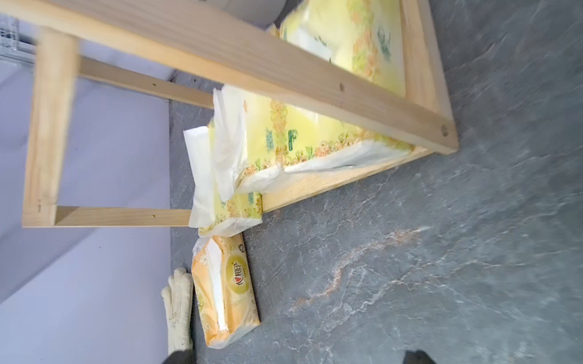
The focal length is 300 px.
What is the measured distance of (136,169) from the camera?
27.17 inches

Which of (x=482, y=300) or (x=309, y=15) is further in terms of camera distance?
(x=309, y=15)

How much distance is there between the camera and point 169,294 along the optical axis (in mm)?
589

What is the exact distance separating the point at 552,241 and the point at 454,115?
92 mm

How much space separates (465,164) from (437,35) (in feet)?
0.298

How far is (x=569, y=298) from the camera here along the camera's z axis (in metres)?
0.152

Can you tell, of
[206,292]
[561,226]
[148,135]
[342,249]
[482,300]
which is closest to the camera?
[561,226]

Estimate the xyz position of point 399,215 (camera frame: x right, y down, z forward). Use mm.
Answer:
(84, 25, 232)

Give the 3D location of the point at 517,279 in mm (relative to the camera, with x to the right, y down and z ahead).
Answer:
(131, 53, 170)

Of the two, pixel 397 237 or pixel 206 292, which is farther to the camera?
pixel 206 292

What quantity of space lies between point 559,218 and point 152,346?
700 mm

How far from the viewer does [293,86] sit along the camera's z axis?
0.381 feet

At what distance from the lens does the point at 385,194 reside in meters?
0.244

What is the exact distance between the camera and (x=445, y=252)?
0.203 meters

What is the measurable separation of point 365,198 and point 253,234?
182mm

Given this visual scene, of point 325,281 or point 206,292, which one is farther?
point 206,292

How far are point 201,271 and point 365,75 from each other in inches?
13.54

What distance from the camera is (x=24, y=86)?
60.3 cm

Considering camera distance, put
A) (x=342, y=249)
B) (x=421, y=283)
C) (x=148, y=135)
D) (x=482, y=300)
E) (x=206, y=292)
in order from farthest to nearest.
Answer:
(x=148, y=135)
(x=206, y=292)
(x=342, y=249)
(x=421, y=283)
(x=482, y=300)

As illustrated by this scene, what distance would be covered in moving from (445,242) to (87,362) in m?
0.657

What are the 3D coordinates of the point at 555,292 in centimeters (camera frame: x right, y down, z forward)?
(14.1, 5.5, 15.7)

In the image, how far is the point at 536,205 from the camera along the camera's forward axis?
0.167 m

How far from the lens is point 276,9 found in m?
0.376
